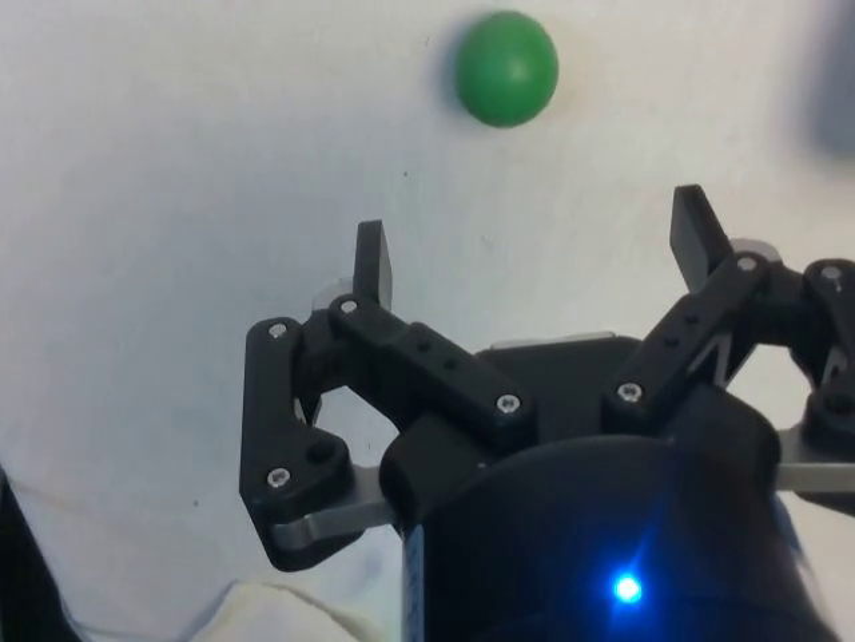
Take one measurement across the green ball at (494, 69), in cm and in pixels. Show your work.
True size ≈ 4.3 cm
Endpoints: (452, 69), (557, 69)
Size in pixels = 557 − 452 = 105 px
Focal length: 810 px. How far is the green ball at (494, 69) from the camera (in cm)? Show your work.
Depth = focal length × true size ÷ size in pixels = 810 × 4.3 ÷ 105 = 33.2 cm
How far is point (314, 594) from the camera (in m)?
0.604
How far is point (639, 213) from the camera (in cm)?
40.0
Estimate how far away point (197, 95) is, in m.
0.368
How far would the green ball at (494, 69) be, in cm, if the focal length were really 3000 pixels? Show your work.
Depth = focal length × true size ÷ size in pixels = 3000 × 4.3 ÷ 105 = 122.9 cm
